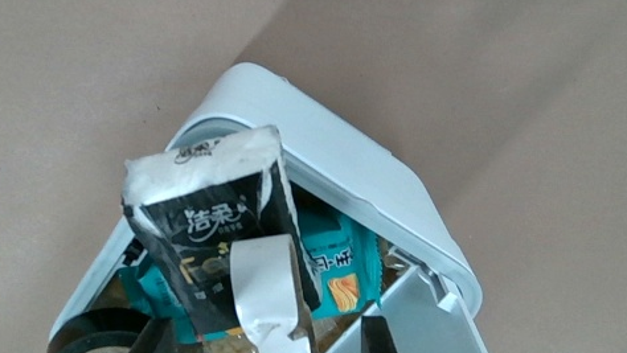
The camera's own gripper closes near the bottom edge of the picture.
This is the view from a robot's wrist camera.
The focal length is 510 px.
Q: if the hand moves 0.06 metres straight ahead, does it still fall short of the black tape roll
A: no
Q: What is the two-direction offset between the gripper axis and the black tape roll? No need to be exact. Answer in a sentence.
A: The offset is 0.07 metres to the left and 0.02 metres down.
